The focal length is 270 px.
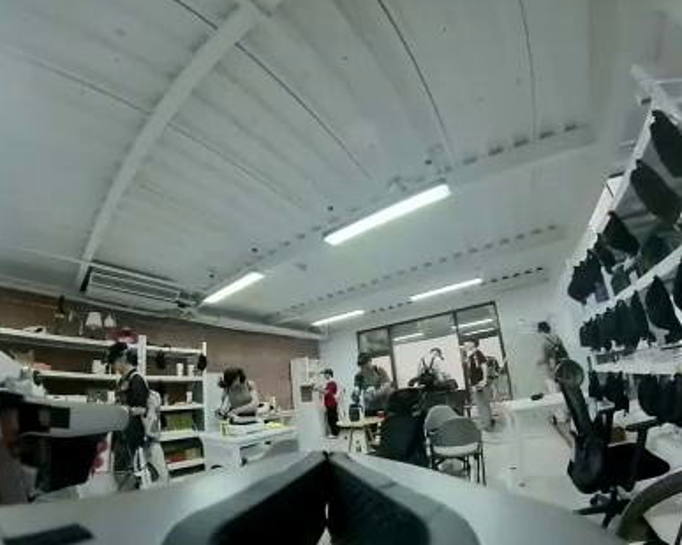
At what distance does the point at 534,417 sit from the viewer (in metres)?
3.665

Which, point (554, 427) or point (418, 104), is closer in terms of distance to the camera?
point (418, 104)

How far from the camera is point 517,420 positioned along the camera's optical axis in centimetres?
197.5

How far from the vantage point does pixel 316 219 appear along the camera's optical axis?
9.491 feet

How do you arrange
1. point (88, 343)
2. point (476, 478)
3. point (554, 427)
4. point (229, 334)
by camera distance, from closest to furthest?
point (476, 478), point (88, 343), point (554, 427), point (229, 334)

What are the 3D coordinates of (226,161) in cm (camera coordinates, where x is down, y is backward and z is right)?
(-91.5, -201.0, -90.0)

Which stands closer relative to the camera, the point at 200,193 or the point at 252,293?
the point at 200,193

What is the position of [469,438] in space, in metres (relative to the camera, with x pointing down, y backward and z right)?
(1.412, -1.910, 1.162)

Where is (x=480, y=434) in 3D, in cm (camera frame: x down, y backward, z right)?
(140.1, -193.2, 127.8)

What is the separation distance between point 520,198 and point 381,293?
270.9 centimetres

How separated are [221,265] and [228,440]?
236.2 centimetres

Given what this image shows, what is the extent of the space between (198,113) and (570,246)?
4794mm

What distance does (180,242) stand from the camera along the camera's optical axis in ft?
9.379

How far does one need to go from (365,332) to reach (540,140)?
13.963ft

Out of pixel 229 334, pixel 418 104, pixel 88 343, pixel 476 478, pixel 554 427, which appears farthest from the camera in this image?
pixel 229 334

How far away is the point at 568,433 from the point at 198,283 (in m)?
5.980

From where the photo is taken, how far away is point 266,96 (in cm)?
159.2

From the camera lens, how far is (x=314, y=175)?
231.2 cm

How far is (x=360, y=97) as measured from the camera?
1687 mm

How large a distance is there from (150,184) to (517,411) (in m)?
3.922

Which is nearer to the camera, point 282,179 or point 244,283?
point 282,179

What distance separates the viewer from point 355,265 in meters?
4.037

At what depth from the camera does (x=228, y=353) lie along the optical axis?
4626 millimetres
